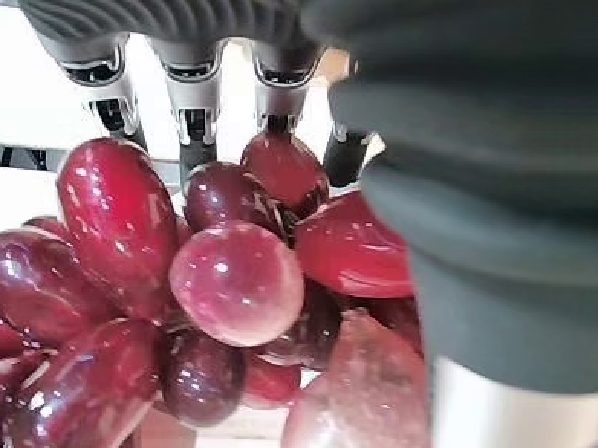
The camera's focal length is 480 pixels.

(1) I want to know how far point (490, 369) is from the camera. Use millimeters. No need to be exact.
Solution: 64 mm.
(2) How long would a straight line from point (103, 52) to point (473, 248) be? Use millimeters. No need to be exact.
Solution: 90 mm.
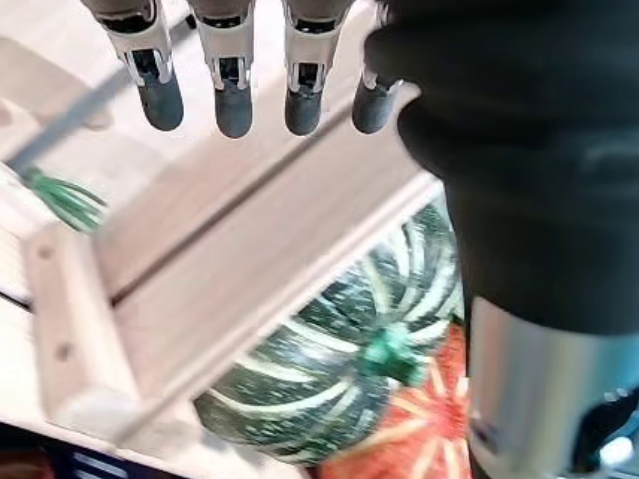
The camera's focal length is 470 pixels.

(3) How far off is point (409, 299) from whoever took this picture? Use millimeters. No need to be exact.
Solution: 297 mm.
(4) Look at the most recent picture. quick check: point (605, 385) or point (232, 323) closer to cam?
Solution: Point (605, 385).
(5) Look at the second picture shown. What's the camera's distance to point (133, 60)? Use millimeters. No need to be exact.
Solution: 132 mm.
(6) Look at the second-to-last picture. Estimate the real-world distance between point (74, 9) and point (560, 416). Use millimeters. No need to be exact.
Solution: 99 mm.
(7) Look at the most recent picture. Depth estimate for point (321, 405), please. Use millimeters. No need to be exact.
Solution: 278 mm.
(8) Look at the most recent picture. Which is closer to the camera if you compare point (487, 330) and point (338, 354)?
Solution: Point (487, 330).
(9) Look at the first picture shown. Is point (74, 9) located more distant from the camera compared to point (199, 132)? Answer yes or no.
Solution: No.
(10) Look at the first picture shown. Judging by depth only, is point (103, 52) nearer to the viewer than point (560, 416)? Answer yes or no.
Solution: No.
